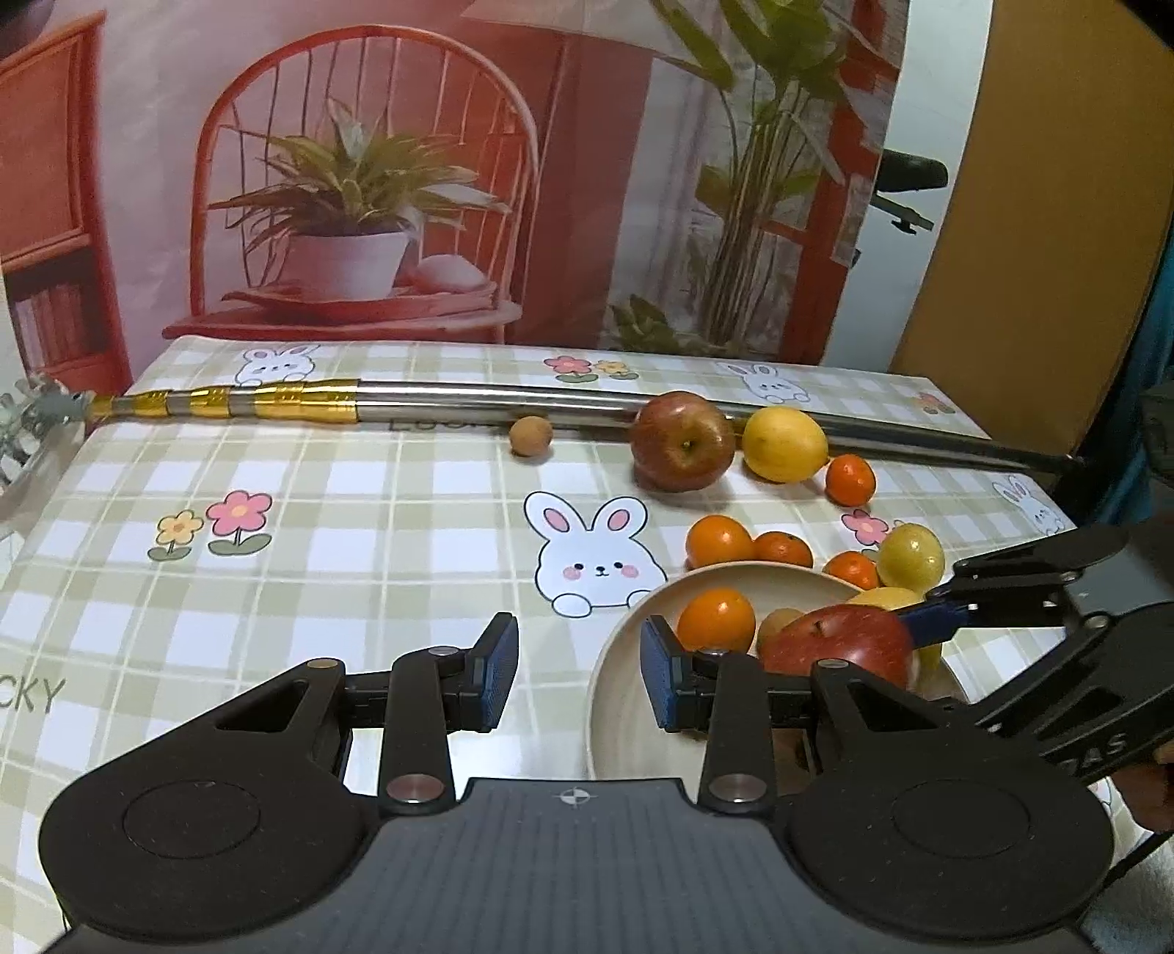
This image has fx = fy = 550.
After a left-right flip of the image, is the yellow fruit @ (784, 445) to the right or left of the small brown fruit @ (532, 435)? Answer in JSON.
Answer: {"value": "left"}
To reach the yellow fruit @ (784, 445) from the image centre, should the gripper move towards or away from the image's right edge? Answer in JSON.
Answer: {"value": "towards"}
